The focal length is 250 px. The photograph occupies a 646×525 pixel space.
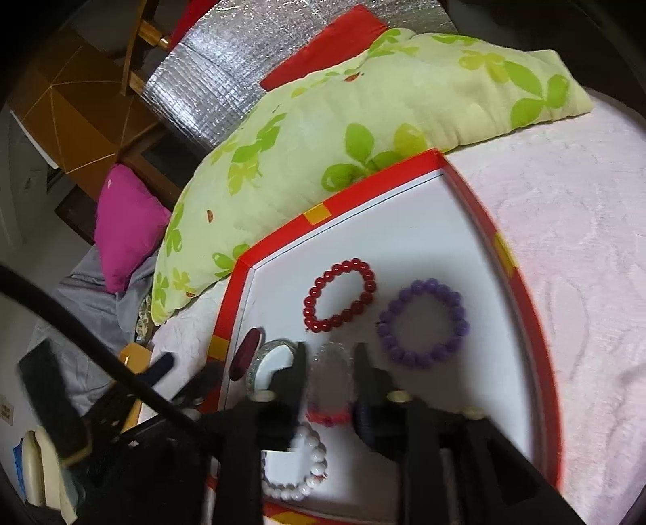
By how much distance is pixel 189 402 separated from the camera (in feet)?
0.436

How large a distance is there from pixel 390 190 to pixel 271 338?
18.0 cm

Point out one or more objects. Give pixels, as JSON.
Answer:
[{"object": "purple bead bracelet", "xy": [424, 323]}, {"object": "clear bead bracelet", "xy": [331, 364]}]

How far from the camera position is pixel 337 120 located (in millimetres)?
207

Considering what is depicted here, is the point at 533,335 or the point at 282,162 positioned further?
the point at 282,162

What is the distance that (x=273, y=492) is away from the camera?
0.427ft

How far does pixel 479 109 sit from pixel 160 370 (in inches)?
15.87

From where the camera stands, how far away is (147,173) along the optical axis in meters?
0.638

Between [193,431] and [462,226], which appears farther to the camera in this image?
[462,226]

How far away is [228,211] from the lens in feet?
0.969

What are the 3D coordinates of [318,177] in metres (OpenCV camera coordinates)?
(-0.009, -0.110, 0.240)

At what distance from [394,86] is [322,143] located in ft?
0.313

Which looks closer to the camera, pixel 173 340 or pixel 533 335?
pixel 533 335

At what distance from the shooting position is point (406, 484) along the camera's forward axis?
0.045 metres

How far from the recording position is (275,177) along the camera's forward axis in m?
0.254

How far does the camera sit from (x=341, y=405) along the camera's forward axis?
146 millimetres

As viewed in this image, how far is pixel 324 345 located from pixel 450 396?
0.317 ft

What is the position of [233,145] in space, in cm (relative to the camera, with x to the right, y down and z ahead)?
(-15.0, -22.2, 33.2)
